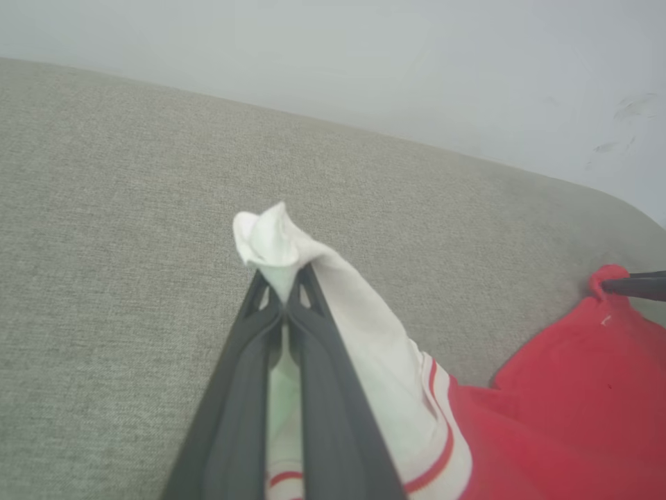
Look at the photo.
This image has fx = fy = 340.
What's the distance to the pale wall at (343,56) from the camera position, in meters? About 0.534m.
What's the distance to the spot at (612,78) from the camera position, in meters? About 0.641m.
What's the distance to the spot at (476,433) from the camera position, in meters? About 0.189m.
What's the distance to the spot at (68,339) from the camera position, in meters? About 0.153m.
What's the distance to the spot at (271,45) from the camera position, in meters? About 0.504m.
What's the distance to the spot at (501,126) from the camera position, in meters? About 0.679m.
